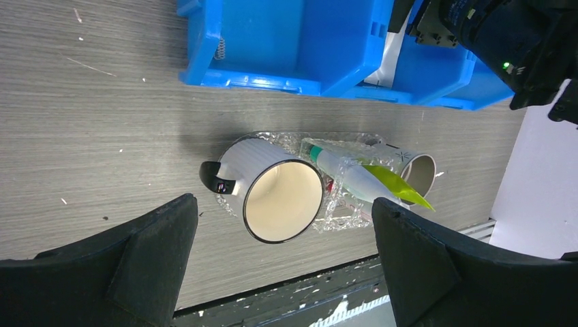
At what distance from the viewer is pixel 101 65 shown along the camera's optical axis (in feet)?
0.85

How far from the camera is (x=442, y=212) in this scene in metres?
0.64

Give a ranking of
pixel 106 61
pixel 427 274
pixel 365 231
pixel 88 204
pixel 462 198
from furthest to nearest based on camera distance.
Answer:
pixel 462 198, pixel 365 231, pixel 88 204, pixel 106 61, pixel 427 274

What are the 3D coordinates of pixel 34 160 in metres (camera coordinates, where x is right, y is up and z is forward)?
(-0.224, 0.004, 0.256)

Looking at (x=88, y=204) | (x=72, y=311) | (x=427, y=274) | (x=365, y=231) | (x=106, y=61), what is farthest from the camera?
(x=365, y=231)

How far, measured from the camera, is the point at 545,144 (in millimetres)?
665

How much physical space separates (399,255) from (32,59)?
303 millimetres

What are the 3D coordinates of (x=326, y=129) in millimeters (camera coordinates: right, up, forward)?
(51, 49, 407)

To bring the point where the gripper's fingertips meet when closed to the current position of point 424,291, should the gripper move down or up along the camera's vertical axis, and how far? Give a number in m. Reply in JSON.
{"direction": "down", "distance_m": 0.022}

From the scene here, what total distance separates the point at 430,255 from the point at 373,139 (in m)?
0.39

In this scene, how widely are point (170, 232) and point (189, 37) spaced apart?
0.753 feet

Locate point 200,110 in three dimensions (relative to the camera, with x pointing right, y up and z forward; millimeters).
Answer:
(-94, 59, 315)

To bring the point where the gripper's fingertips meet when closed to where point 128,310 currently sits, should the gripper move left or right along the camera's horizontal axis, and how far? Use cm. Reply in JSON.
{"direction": "left", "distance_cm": 4.4}

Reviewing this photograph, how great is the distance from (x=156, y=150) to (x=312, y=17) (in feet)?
0.73

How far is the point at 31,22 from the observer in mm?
228

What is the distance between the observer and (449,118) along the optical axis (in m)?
0.54

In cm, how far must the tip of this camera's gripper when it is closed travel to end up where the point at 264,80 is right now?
16.4

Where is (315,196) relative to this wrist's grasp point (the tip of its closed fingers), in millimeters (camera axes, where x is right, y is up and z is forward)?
(30, -14, 155)

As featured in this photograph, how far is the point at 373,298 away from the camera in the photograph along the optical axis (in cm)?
60.1

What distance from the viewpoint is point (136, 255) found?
8.8cm

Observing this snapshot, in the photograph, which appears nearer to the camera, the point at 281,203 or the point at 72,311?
the point at 72,311

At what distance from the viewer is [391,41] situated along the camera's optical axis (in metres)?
0.38

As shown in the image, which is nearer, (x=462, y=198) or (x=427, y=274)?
(x=427, y=274)

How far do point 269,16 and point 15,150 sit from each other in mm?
268

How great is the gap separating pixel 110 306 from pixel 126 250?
0.01 m

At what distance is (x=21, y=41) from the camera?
22.9 centimetres

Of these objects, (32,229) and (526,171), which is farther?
(526,171)
